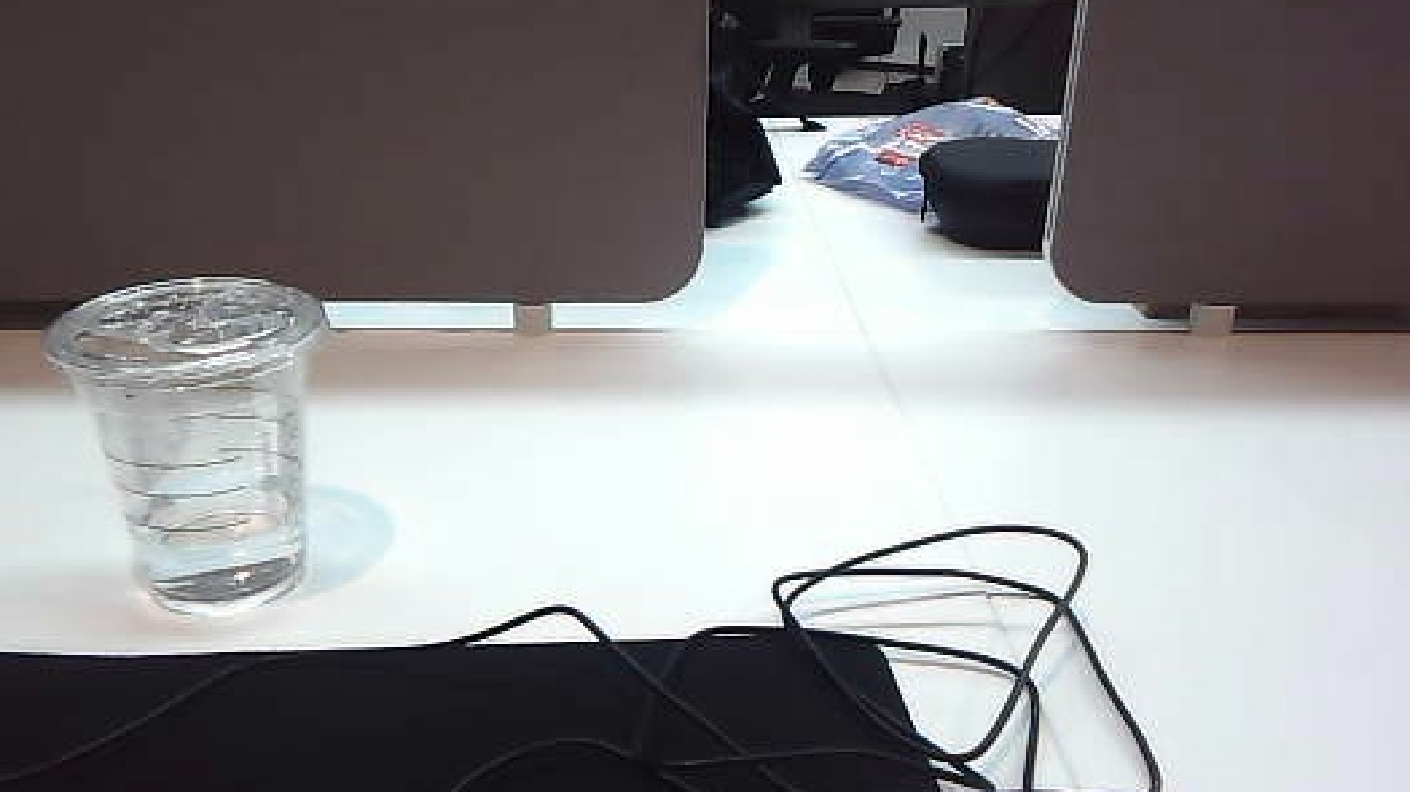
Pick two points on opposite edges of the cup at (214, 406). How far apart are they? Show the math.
True span ≈ 12.5 cm
Edge pixels: (164, 282), (289, 591)
Apparent span = √((289 - 164)² + (591 - 282)²) = 333 px
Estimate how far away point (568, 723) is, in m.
0.39
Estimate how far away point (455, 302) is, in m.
0.73
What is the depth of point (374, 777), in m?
0.36
